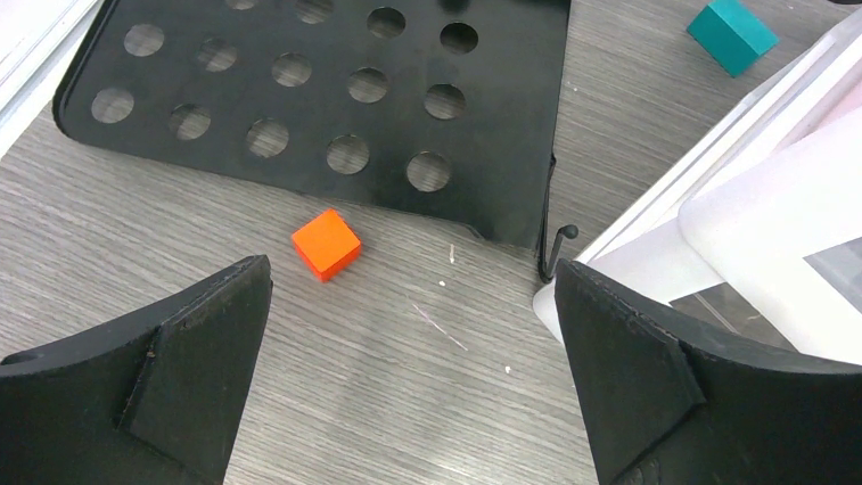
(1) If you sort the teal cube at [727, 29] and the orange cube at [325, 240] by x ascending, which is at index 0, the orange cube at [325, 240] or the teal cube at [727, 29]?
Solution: the orange cube
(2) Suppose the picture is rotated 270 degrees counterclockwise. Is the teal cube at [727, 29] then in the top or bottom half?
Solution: bottom
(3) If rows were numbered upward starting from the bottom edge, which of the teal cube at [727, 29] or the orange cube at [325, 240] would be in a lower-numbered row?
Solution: the orange cube
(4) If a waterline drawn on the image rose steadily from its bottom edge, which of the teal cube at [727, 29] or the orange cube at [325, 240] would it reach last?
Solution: the teal cube
